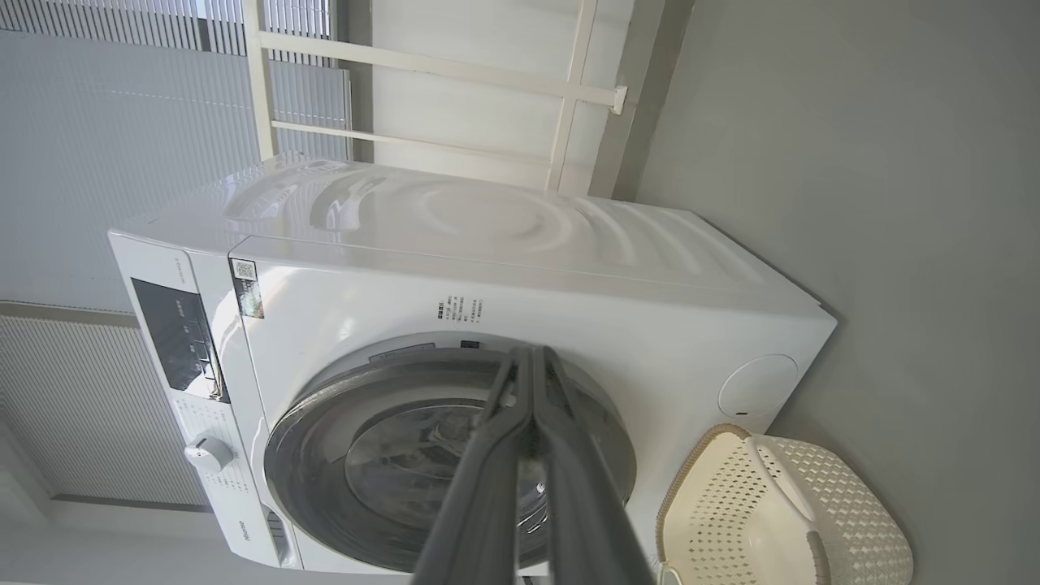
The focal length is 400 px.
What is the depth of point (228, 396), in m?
0.447
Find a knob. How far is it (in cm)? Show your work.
Location: (207, 453)
Edge pixels: (193, 439), (222, 468)
Apparent size = √((222 − 193)² + (468 − 439)²) = 41 px
Actual size ≈ 5.0 cm
Distance = focal length × actual size ÷ apparent size = 400 × 5.0 ÷ 41 = 48.8 cm
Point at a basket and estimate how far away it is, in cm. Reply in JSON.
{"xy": [774, 518], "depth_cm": 54.8}
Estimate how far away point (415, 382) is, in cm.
40.4
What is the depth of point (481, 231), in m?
0.503
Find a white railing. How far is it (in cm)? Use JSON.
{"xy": [262, 39], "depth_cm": 82.9}
